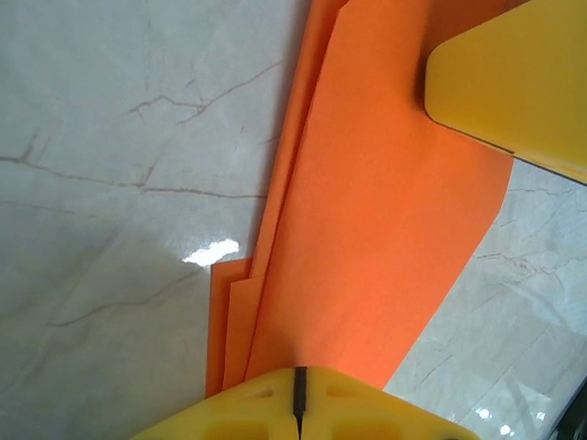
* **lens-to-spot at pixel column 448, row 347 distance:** 0.143 meters
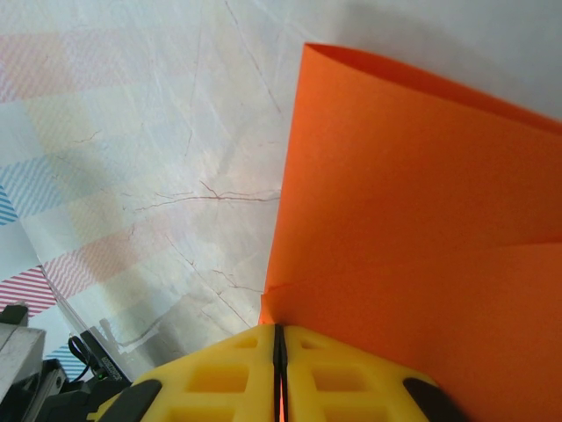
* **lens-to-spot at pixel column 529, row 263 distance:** 0.044 meters
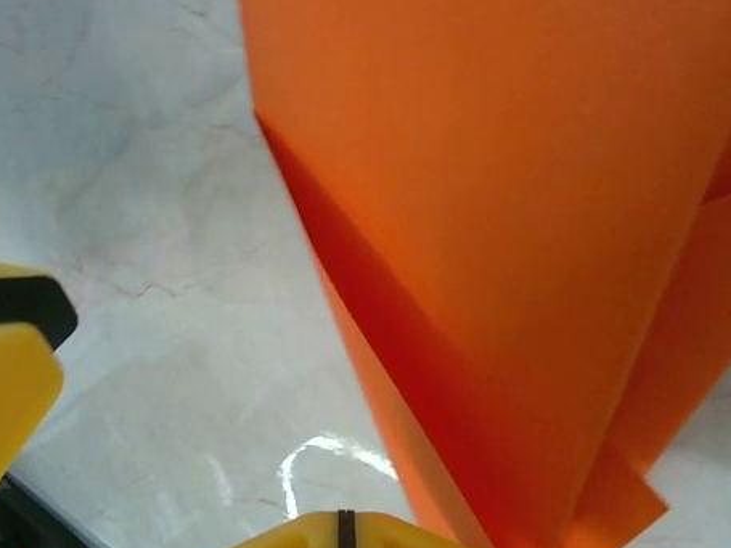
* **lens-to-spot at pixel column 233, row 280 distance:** 0.156 meters
